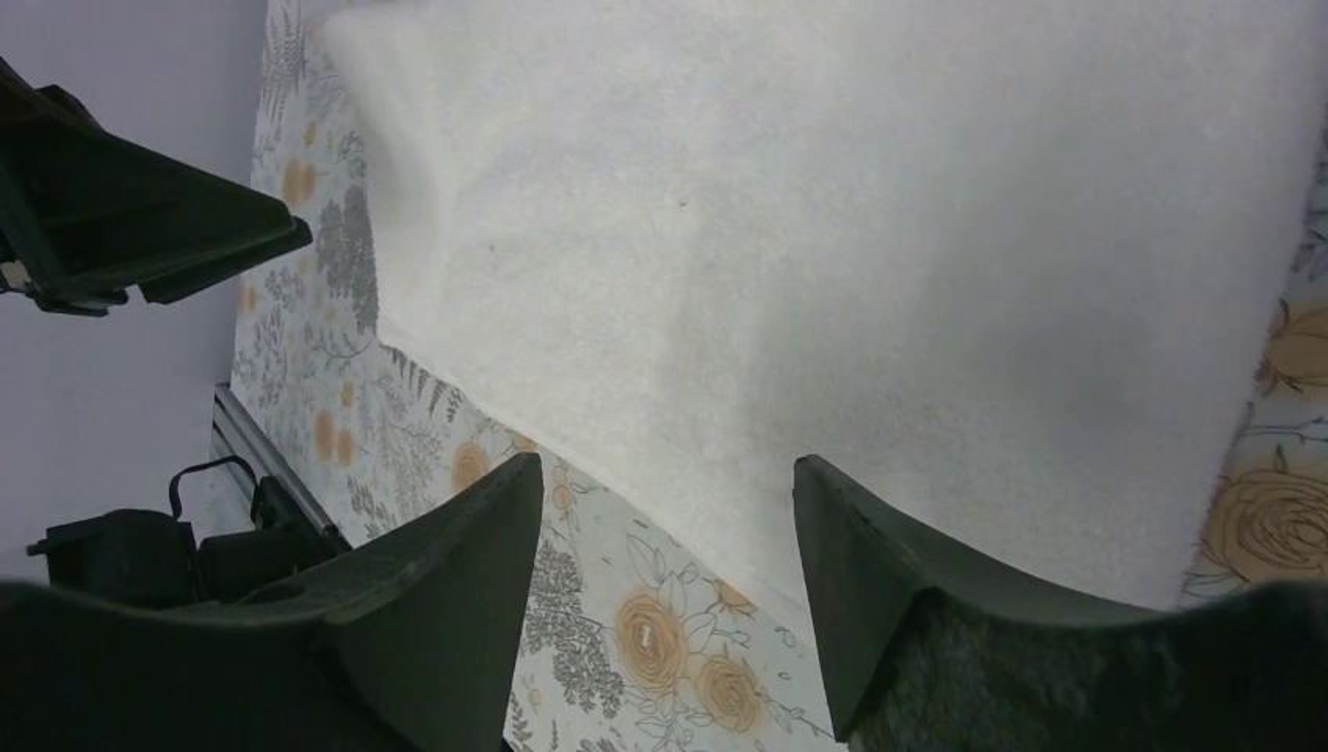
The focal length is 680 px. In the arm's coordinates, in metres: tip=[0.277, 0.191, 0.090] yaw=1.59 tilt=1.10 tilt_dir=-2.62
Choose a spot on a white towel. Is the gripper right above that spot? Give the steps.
White towel: pixel (877, 234)
Spot straight below the gripper: (859, 443)
Error right in the picture ≈ 0.007 m
Error up in the picture ≈ 0.064 m
Picture right, in the arm's axes = (cos(yaw), sin(yaw)) = (cos(1.59), sin(1.59)) = (-0.019, 1.000)
Picture up, in the arm's axes = (-sin(yaw), cos(yaw)) = (-1.000, -0.019)
Move = error right · picture right + error up · picture up = 0.007 · (-0.019, 1.000) + 0.064 · (-1.000, -0.019) = (-0.064, 0.006) m
Goal = tip + move = (0.277, 0.191) + (-0.064, 0.006) = (0.213, 0.197) m
Length of the move = √((-0.064)² + 0.006²) = 0.064 m
Lined up (within 0.02 m)? 0.064 ≥ 0.02, so no
